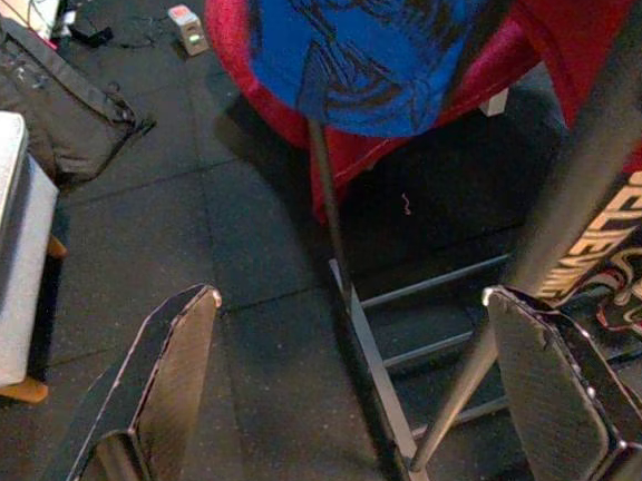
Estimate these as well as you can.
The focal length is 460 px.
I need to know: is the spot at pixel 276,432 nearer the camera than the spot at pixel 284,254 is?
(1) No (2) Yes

2

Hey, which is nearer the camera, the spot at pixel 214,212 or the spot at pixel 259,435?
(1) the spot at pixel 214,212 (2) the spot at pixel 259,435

2

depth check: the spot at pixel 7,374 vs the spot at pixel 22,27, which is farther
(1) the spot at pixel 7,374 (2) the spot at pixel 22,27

2

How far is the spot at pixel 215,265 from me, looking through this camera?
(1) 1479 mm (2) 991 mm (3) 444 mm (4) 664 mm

2

